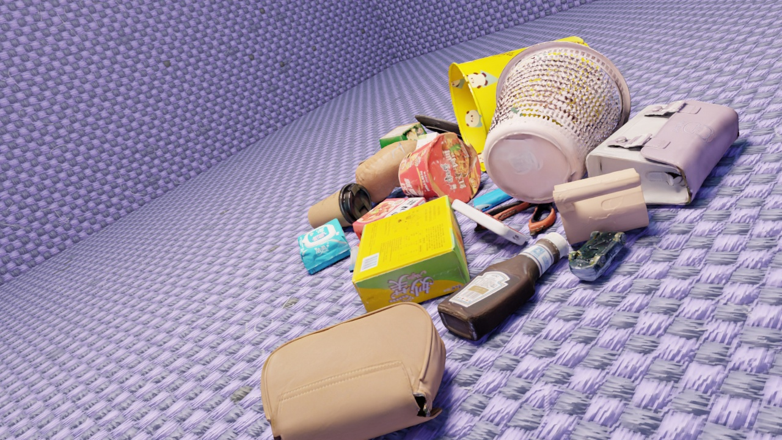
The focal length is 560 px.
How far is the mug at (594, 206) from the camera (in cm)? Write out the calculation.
Edges: (558, 212), (643, 193)
Actual size ≈ 11.4 cm
Size in pixels = √((643 − 558)² + (212 − 193)²) = 87 px
Distance from the camera = focal length × actual size / size in pixels = 560 × 11.4 / 87 = 73.4 cm
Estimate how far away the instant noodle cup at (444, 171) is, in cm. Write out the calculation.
Edges: (398, 168), (480, 168)
Actual size ≈ 15.9 cm
Size in pixels = 480 − 398 = 82 px
Distance from the camera = focal length × actual size / size in pixels = 560 × 15.9 / 82 = 108.6 cm
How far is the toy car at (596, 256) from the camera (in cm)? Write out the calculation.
Edges: (574, 275), (623, 232)
Actual size ≈ 8.1 cm
Size in pixels = √((623 − 574)² + (275 − 232)²) = 65 px
Distance from the camera = focal length × actual size / size in pixels = 560 × 8.1 / 65 = 69.8 cm
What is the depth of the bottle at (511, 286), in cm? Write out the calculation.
Edges: (448, 330), (566, 241)
Actual size ≈ 18.9 cm
Size in pixels = √((566 − 448)² + (330 − 241)²) = 148 px
Distance from the camera = focal length × actual size / size in pixels = 560 × 18.9 / 148 = 71.5 cm
